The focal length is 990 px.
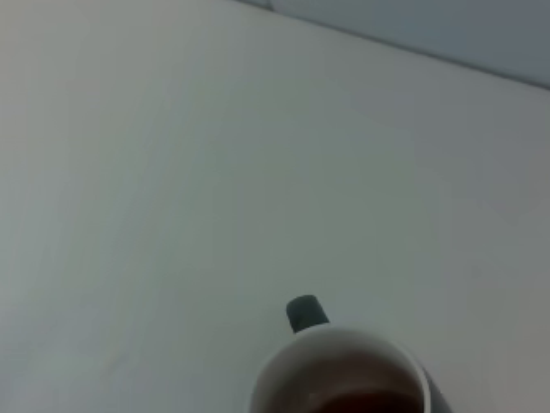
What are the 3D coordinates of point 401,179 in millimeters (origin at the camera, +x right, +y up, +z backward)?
(73, 15, -581)

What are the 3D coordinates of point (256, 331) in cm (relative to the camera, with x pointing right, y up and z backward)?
(-1.0, -6.9, -54.4)

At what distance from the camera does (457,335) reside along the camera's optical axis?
1.671 feet

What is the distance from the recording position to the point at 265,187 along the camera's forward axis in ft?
1.988

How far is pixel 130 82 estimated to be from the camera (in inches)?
27.64

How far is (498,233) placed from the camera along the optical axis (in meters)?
0.540

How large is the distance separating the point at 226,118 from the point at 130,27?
0.452 ft

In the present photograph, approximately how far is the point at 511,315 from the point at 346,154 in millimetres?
150

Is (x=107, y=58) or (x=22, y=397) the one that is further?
(x=107, y=58)

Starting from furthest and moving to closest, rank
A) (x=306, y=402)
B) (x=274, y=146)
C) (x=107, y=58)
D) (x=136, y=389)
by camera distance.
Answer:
(x=107, y=58)
(x=274, y=146)
(x=136, y=389)
(x=306, y=402)

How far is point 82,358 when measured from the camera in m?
0.566

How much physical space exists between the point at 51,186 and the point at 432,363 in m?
0.294

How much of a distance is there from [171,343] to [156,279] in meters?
0.048

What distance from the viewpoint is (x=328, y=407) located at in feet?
1.516

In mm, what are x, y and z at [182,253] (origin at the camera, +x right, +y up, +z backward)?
(-56, -28, -594)

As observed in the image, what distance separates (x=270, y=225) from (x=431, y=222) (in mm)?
94

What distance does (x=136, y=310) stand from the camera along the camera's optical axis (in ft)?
1.892

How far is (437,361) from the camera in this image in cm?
50.3

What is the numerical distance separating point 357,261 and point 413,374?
0.142 metres

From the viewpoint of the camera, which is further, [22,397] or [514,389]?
[22,397]

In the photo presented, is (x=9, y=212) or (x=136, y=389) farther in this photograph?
(x=9, y=212)

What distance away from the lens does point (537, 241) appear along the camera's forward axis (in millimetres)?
530

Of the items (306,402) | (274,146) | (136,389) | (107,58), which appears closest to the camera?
(306,402)
